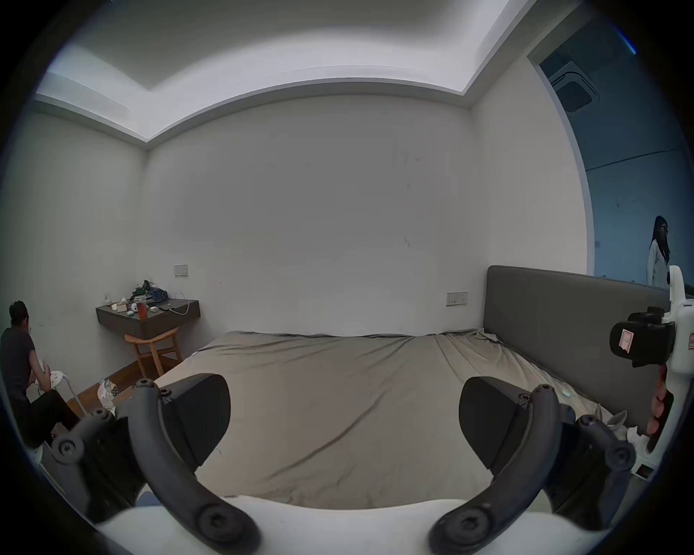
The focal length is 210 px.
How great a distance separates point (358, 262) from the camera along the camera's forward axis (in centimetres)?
134.3

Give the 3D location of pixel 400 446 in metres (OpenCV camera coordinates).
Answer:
(0.161, 0.511, 0.475)

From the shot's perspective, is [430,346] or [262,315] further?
[262,315]

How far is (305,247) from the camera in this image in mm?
1337

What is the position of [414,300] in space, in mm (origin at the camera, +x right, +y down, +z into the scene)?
(466, 154, 1366)

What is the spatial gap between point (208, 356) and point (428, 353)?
4.263 ft

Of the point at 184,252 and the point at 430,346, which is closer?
the point at 430,346

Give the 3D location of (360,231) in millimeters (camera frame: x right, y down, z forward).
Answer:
(87, -309, 1320)

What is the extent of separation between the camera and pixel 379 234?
1320 millimetres

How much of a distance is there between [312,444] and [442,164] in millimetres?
1734

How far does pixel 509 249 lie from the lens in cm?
110.0

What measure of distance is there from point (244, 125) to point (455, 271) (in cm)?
200.7

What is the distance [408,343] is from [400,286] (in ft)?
1.258

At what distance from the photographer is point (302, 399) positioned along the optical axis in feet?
2.342

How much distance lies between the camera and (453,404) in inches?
24.77

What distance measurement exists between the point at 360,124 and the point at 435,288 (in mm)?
1310

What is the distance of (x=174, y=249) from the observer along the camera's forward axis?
1343 millimetres

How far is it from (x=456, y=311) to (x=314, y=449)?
1302 mm

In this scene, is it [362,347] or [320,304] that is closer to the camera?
[362,347]

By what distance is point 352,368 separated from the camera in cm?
96.8

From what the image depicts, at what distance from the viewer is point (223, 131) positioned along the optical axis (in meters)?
1.233
